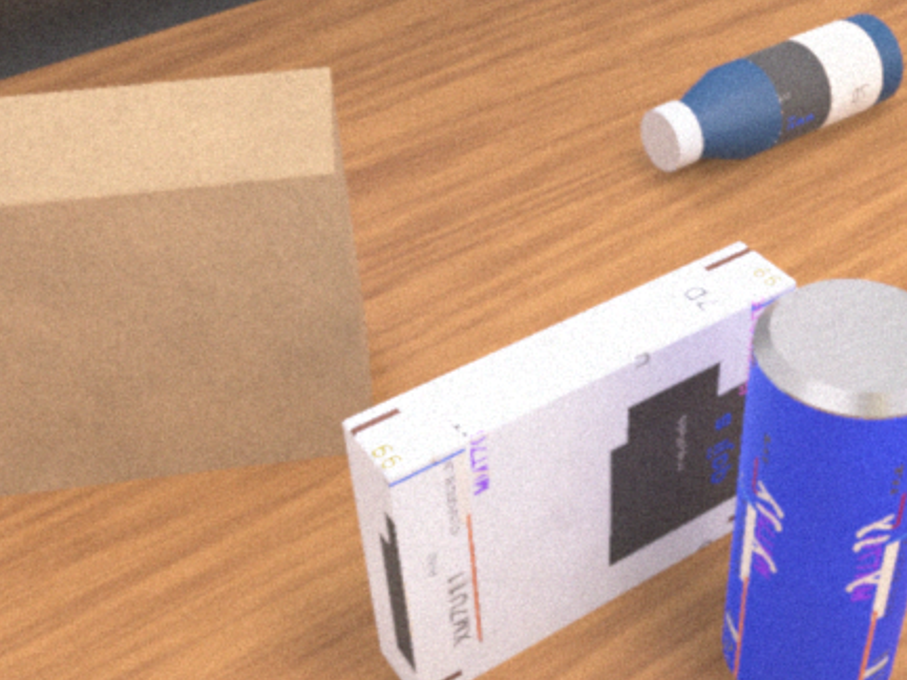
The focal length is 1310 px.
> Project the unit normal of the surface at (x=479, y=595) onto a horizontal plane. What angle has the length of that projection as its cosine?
0°
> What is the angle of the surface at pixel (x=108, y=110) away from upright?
90°
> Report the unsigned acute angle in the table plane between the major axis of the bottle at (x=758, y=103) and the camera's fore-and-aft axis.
62°
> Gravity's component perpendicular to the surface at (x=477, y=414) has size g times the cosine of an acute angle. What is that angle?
0°
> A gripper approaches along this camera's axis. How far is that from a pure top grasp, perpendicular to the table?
50°
